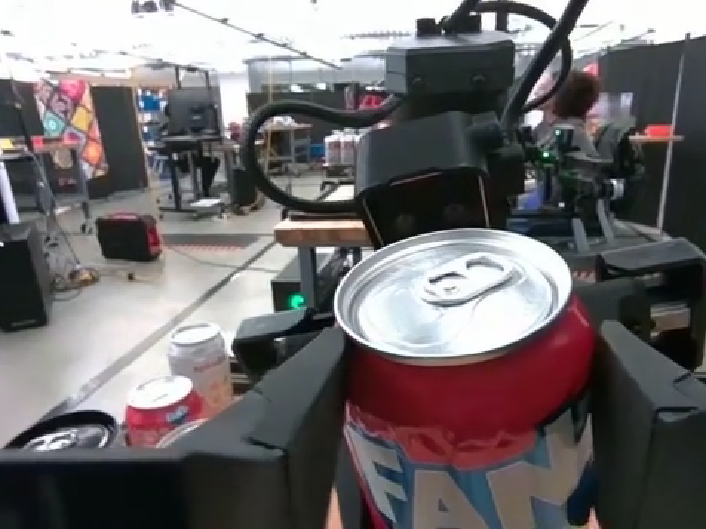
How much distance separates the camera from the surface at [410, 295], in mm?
Somewhere near 108mm.
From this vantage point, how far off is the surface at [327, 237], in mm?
It's roughly 1684mm from the lens.
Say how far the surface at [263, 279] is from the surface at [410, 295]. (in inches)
About 148.6in, straight-line.
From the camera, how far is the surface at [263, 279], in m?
Estimated at 3.813m.
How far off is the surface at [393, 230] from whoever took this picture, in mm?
Roughly 191mm.
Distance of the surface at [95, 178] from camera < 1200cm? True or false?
True.
